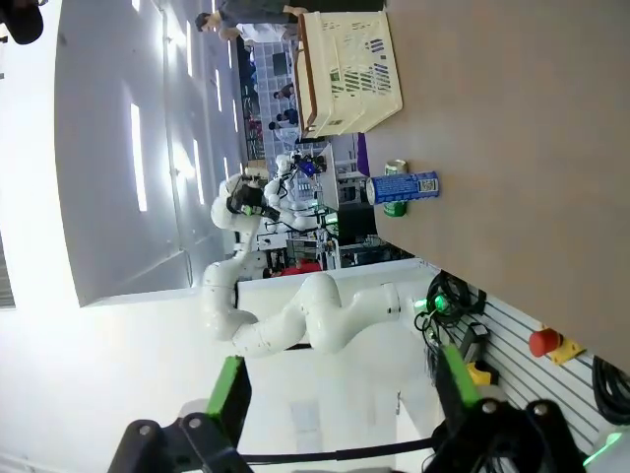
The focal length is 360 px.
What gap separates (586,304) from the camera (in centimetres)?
29.2

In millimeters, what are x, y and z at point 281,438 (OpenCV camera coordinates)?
(-88, 646, 1105)

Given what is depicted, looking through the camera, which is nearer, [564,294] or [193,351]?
[564,294]

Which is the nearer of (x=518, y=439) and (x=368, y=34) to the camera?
(x=518, y=439)

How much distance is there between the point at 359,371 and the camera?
3.560ft

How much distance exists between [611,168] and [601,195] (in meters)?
0.03

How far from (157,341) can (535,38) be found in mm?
1260

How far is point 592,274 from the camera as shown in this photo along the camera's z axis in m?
0.28

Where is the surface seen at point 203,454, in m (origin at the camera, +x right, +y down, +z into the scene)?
(-0.029, 0.058, 0.087)

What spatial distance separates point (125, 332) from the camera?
1.13 meters

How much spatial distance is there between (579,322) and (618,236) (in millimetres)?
113

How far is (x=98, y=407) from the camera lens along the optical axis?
1.16 m

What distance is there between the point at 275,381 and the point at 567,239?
0.97 m

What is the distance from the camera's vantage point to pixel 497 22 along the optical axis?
35.3cm

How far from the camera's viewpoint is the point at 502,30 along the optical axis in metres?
0.35

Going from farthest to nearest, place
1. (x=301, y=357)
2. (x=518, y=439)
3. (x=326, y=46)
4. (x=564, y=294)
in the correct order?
(x=301, y=357)
(x=326, y=46)
(x=564, y=294)
(x=518, y=439)

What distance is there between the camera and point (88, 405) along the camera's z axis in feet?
3.80

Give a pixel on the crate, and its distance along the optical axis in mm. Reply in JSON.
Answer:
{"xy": [353, 70], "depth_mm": 661}
